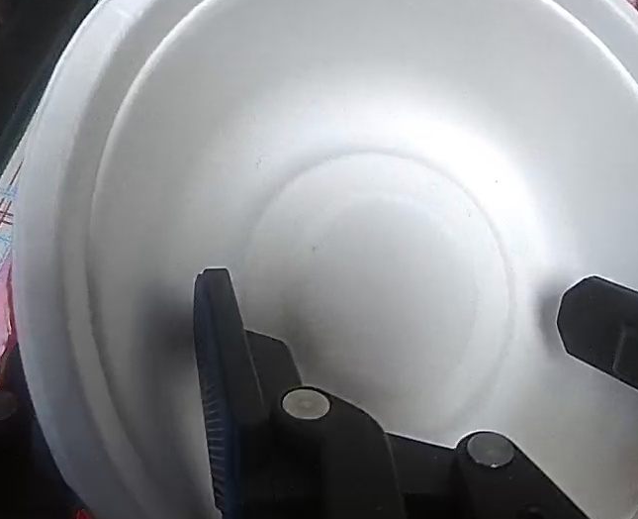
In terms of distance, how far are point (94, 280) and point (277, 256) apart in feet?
0.18

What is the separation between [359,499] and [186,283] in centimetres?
6.8

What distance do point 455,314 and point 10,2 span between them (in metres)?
0.27

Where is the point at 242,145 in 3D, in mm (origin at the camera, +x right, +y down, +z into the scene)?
(-17, -25, 132)

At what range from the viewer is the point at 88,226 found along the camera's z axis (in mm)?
92

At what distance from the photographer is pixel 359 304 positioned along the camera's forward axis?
0.14 m

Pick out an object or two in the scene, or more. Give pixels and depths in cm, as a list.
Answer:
- white foam plate (385, 204): 15.0 cm

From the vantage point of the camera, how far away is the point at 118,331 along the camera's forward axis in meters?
0.10

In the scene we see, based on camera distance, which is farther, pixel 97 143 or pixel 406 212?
pixel 406 212

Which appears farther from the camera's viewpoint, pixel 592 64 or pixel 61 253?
pixel 592 64

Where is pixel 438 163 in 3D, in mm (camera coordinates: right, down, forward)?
(31, -23, 153)

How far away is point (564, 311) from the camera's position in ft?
0.45

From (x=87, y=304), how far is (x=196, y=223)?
0.04 meters

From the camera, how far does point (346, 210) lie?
0.15 metres

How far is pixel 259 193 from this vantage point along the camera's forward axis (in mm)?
139

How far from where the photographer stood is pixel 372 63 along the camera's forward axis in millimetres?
139

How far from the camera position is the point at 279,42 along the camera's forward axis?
125 mm

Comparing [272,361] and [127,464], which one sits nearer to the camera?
[127,464]
